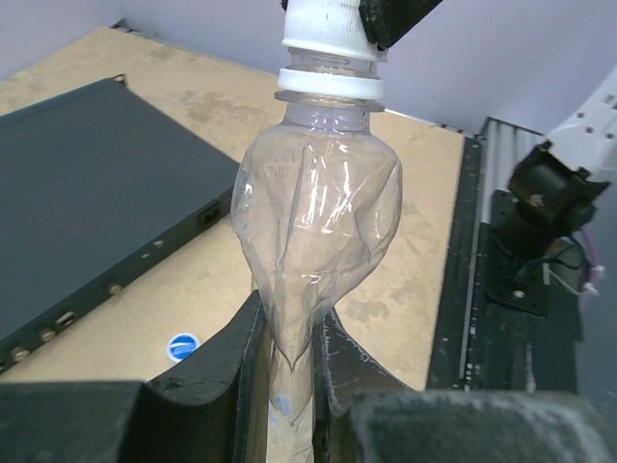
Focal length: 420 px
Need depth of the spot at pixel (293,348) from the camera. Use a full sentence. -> The distance between the camera and the spot at pixel (293,348) comes out to 11.4 centimetres.
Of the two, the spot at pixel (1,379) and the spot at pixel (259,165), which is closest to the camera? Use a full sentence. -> Of the spot at pixel (1,379) and the spot at pixel (259,165), the lower depth value goes to the spot at pixel (259,165).
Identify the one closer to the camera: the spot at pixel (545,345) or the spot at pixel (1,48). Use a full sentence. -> Of the spot at pixel (545,345) and the spot at pixel (1,48), the one in front from the camera's view is the spot at pixel (545,345).
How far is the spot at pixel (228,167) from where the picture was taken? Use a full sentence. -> Relative to the camera, the spot at pixel (228,167) sits at a depth of 51.1 centimetres.
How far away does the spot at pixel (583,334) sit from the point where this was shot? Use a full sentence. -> The spot at pixel (583,334) lies at roughly 46.2 centimetres from the camera.
